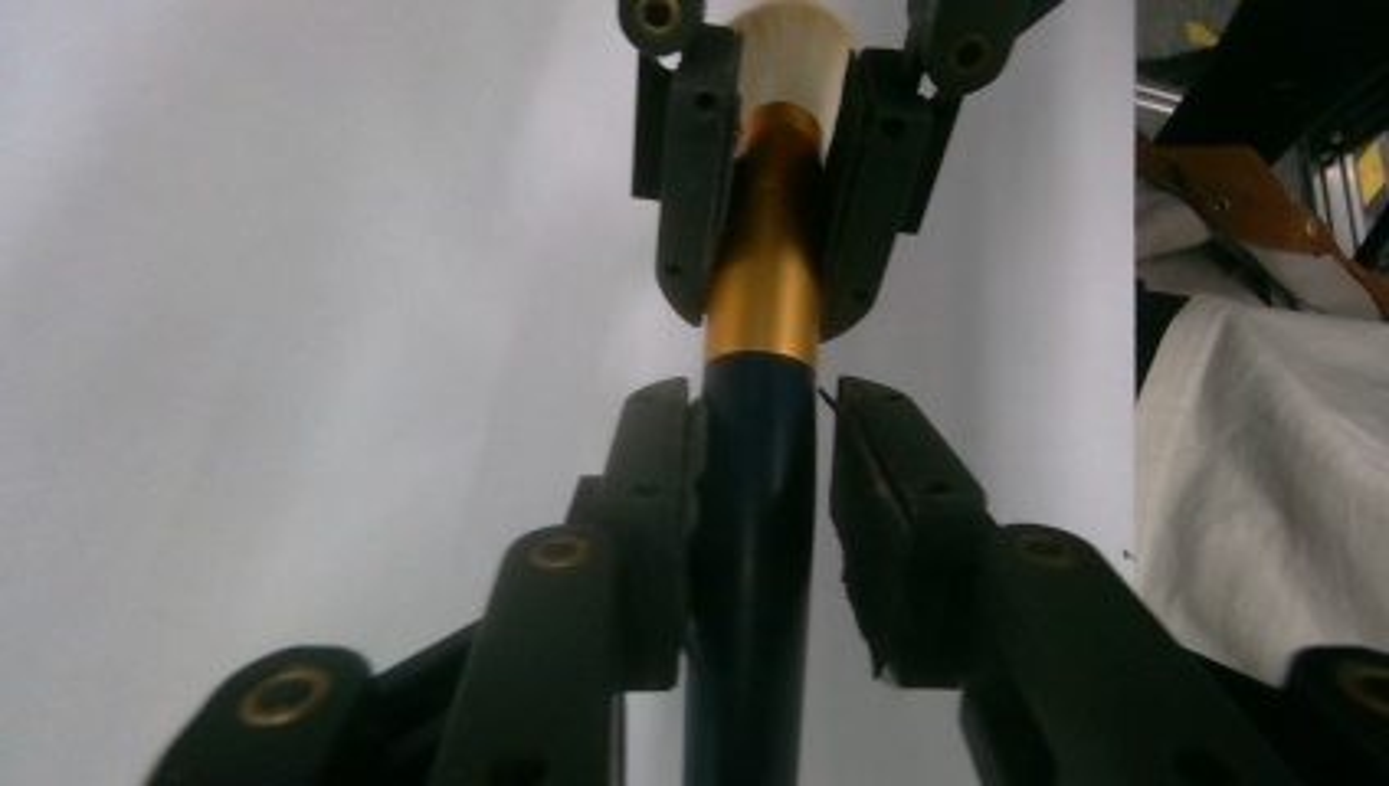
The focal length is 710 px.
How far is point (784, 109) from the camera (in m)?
0.104
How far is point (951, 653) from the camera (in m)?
0.071
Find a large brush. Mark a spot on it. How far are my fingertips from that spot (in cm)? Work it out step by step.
Where the fingertips would meet: pixel (755, 440), depth: about 11.4 cm
Large brush: pixel (748, 545), depth: about 8.3 cm
Ahead = object depth - fingertip depth = 8.3 - 11.4 = -3.1 cm
Right of the fingertips: about -0.3 cm
Down from the fingertips: about 1.0 cm
Distance = sqrt(ahead^2 + right^2 + down^2) = sqrt((-3.1)^2 + (-0.3)^2 + 1.0^2) = 3.3 cm
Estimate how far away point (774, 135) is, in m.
0.102
